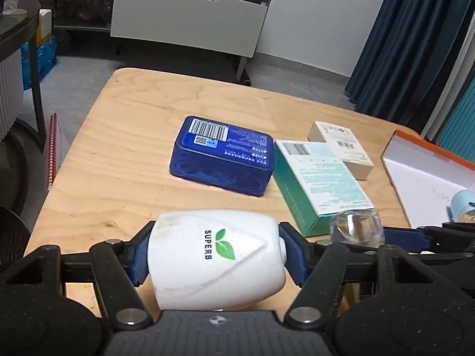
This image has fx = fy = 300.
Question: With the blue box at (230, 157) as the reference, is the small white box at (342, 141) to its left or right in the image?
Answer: right

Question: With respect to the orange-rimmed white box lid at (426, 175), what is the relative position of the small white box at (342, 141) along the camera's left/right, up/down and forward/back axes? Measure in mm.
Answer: 173 to the left, 46 up, 43 back

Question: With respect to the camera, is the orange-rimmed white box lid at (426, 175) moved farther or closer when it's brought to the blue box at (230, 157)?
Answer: closer

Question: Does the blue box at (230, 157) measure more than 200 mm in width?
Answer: No.

